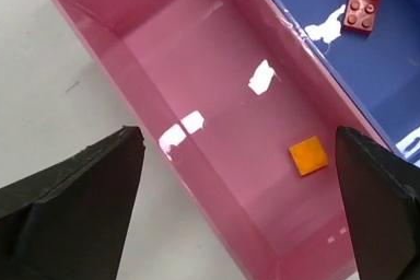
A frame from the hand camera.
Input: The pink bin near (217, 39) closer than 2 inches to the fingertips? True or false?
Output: false
